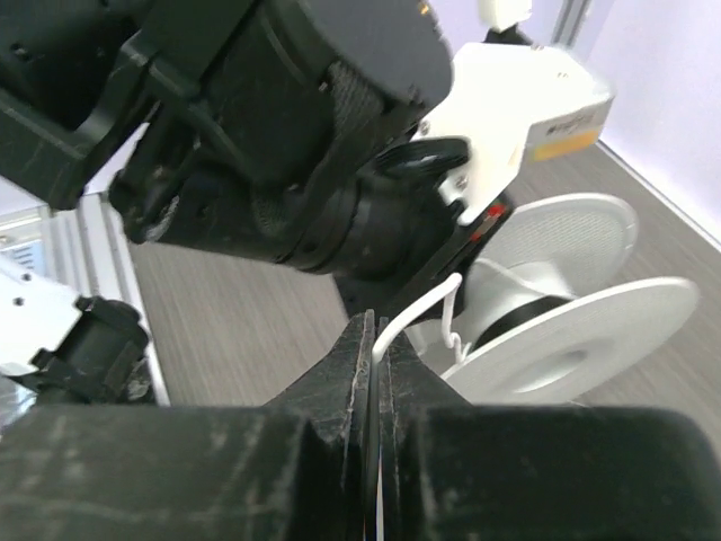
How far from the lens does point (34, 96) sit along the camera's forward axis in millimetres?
135

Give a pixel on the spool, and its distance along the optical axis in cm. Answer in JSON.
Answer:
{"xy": [570, 327], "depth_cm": 25.6}

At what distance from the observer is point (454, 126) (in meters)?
0.20

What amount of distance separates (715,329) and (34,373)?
0.68 m

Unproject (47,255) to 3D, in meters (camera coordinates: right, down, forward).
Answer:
(-0.367, -0.018, 0.589)

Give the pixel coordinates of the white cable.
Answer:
(411,315)

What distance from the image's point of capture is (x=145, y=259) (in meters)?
0.59

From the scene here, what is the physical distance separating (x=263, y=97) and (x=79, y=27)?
0.06m

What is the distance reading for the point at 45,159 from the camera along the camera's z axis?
143mm

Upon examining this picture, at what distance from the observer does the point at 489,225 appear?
0.674 feet

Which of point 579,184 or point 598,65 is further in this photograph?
point 598,65

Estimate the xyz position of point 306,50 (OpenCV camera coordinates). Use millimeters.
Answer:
(-12, -51, 114)

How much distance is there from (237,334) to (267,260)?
14.16 inches

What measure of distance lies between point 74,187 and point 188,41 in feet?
0.19

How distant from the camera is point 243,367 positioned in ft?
1.67

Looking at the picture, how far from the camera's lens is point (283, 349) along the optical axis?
524 millimetres

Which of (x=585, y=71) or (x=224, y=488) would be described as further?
(x=585, y=71)

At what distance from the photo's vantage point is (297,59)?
0.12 m

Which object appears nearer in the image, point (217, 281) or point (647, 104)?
point (217, 281)
